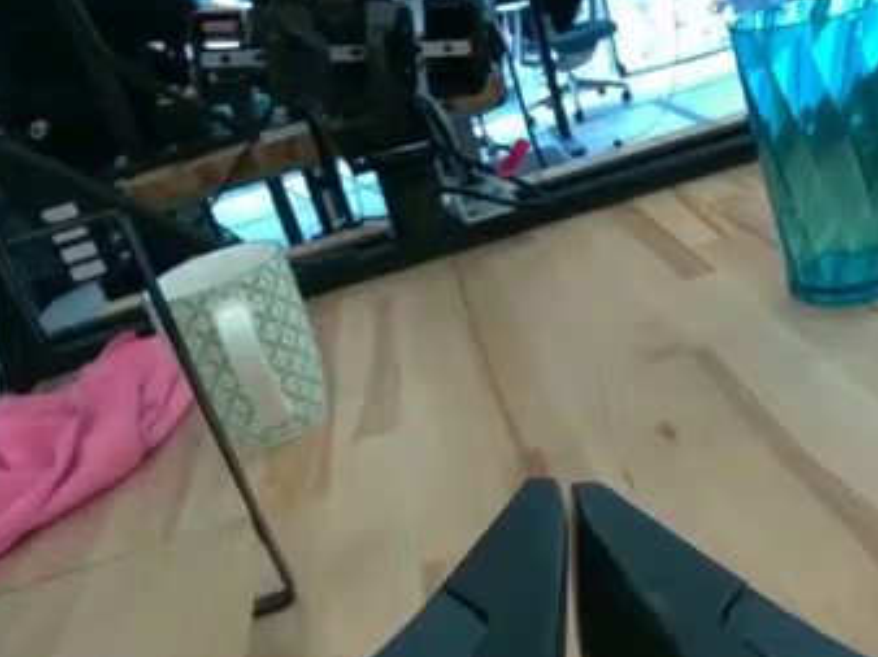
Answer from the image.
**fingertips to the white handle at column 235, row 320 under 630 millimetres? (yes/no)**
Yes

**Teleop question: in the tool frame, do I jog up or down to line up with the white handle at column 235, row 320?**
Down

